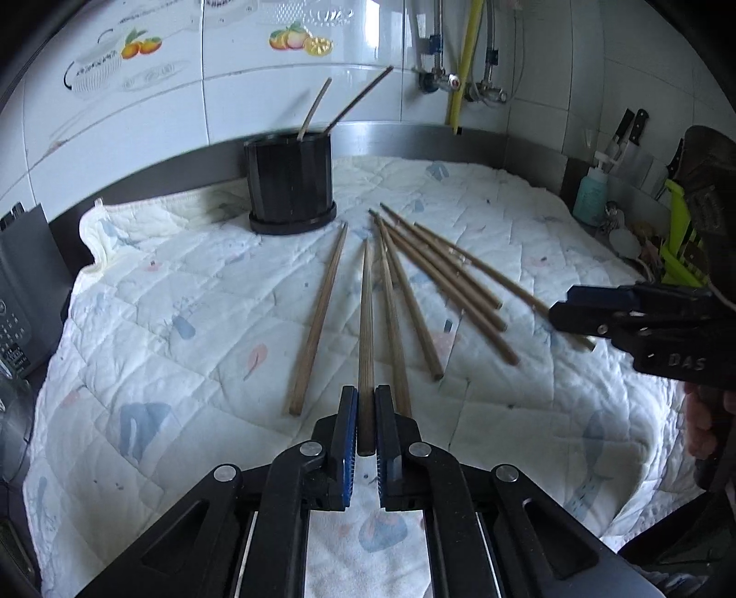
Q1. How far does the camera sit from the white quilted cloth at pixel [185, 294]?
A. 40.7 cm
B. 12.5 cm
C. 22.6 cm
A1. C.

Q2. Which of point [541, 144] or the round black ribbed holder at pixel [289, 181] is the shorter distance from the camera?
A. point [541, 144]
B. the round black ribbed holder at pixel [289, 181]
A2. B.

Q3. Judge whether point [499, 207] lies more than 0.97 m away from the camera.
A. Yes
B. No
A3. B.

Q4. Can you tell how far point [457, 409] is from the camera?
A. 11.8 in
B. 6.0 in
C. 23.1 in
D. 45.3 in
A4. B.

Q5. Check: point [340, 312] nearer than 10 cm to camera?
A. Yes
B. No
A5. B.

